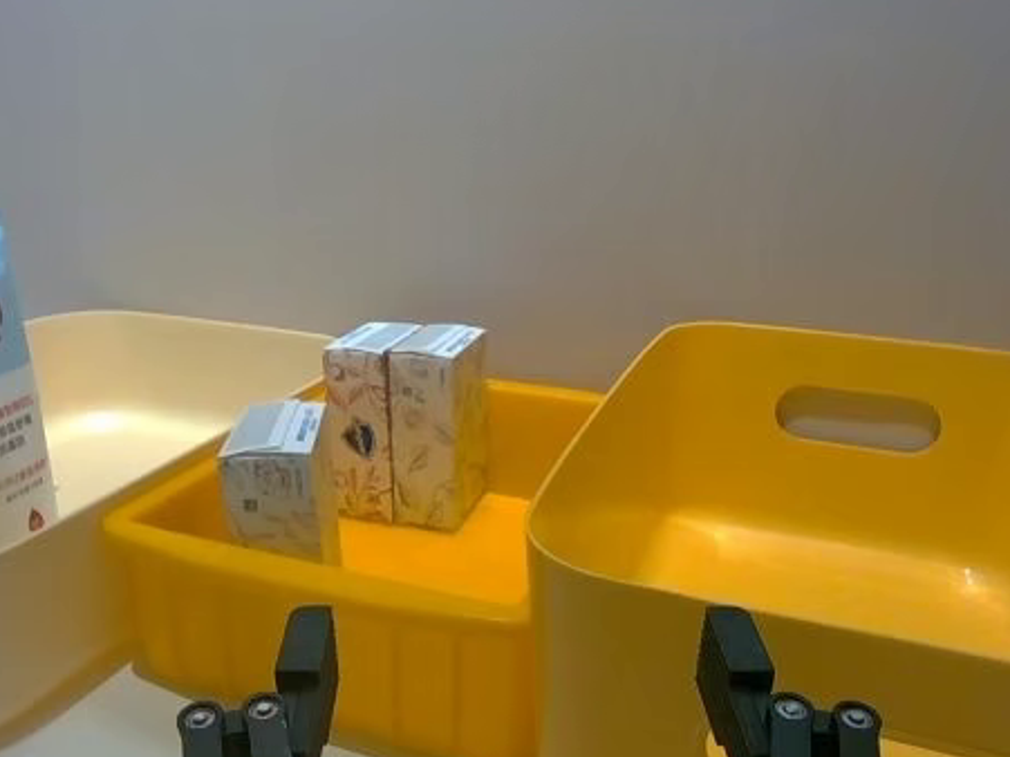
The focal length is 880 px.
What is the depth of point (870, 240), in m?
0.43
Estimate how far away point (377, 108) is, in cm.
50.8
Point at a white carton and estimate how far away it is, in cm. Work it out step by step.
Pixel: (435, 368)
Opposite edges: (436, 325), (440, 527)
Size in pixels = sqrt((440 - 436)^2 + (527 - 325)^2) = 202 px
Actual size: about 10.7 cm
Depth = focal length * actual size / size in pixels = 880 * 10.7 / 202 = 46.6 cm
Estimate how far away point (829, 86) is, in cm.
41.6
